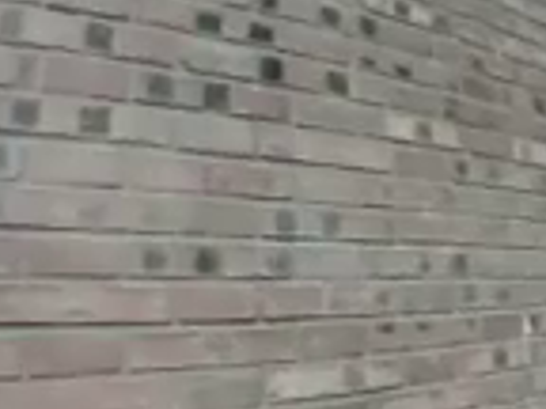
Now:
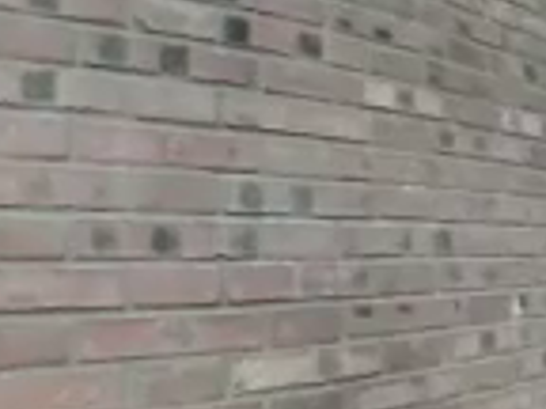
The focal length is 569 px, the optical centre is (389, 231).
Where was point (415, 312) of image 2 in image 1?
[432, 330]
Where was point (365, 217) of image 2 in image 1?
[388, 241]
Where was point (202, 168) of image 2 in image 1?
[241, 196]
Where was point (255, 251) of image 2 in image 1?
[289, 272]
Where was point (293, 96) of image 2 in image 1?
[322, 130]
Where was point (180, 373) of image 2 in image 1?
[220, 382]
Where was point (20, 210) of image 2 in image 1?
[78, 232]
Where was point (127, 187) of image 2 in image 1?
[174, 213]
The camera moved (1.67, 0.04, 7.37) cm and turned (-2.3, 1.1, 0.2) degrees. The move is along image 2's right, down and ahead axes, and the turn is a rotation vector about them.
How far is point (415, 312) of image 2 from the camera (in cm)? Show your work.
In image 1: (432, 330)
Lens distortion: small
With the camera's turn undone = (432, 330) rotated by (2.3, -1.1, -0.2) degrees = (421, 306)
Disparity in x = 421 - 415 = 6 px, too small to triangulate
Depth by eye ≈ 90.0 cm
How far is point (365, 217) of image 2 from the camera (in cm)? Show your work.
In image 1: (388, 241)
Lens distortion: small
With the camera's turn undone = (388, 241) rotated by (2.3, -1.1, -0.2) degrees = (377, 218)
Disparity in x = 377 - 365 = 12 px
Pixels from centre = 377 - 389 = -12 px
Depth = (focal length × move right - pixels from centre × move ahead) / disparity = (569 × 1.67 - (-12) × 7.37) / 12 = (950.23 - (-88.44)) / 12 = 1038.67 / 12 = 86.6 cm
